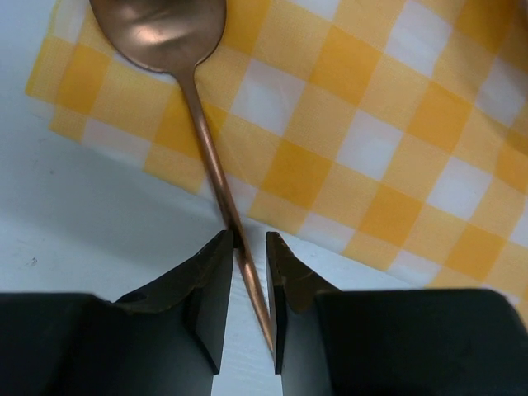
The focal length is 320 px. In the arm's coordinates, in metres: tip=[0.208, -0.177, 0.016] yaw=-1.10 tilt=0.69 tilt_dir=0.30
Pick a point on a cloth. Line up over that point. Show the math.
Cloth: pixel (369, 119)
Where the gripper would land: (252, 233)
Gap right in the image ≈ 0.053 m
Gap up in the image ≈ 0.054 m
Image right, in the arm's axes = (cos(yaw), sin(yaw)) = (cos(-1.10), sin(-1.10)) = (0.454, -0.891)
Image up, in the arm's axes = (-sin(yaw), cos(yaw)) = (0.891, 0.454)
Move = gap right × image right + gap up × image up = 0.053 × (0.454, -0.891) + 0.054 × (0.891, 0.454) = (0.072, -0.023) m
Target = tip + move = (0.208, -0.177) + (0.072, -0.023) = (0.280, -0.200) m
Length of the move = √(0.072² + (-0.023)²) = 0.076 m
Already lined up (within 0.02 m)? 0.076 ≥ 0.02, so no
